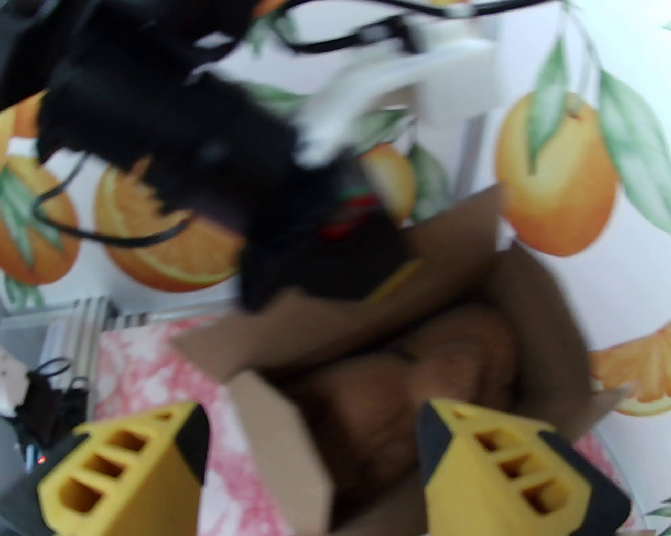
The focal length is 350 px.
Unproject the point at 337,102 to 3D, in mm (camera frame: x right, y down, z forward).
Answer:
(9, -58, 126)

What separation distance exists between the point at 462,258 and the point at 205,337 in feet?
0.567

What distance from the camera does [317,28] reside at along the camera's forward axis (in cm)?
43.0

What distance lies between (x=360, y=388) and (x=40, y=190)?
561 mm

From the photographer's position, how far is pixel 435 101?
0.122m

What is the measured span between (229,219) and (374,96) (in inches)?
2.89

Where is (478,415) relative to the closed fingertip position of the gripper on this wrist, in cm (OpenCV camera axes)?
(3.9, -0.7, -1.7)

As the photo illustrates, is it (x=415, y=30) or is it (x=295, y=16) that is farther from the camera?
(x=295, y=16)

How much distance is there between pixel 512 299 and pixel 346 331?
0.130m

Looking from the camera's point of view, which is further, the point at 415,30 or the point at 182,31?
the point at 415,30

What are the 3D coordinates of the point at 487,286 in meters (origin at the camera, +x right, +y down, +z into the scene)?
(0.141, 0.029, 0.258)

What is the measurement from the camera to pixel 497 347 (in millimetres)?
235

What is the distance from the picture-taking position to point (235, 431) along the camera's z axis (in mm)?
396

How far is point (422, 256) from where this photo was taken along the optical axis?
0.667ft

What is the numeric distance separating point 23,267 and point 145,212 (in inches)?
12.07

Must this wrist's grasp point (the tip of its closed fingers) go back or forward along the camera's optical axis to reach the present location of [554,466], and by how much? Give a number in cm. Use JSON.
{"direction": "back", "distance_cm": 4.5}

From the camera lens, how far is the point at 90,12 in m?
0.077

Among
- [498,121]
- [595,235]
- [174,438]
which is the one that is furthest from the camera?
[498,121]

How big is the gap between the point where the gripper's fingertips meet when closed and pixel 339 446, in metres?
0.164

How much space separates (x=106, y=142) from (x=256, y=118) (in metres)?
0.056

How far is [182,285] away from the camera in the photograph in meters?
0.624

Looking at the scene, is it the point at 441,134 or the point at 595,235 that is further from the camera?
the point at 441,134

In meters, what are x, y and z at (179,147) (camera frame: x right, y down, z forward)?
(-0.047, -0.036, 0.110)

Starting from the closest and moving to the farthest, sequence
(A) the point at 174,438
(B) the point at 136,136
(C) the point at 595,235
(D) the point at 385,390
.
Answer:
(A) the point at 174,438 < (B) the point at 136,136 < (D) the point at 385,390 < (C) the point at 595,235

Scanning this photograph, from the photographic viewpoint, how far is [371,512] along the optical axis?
0.587 feet

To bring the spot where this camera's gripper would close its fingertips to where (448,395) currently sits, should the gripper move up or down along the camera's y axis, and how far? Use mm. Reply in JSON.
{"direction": "down", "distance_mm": 48}

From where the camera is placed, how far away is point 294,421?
0.188 metres
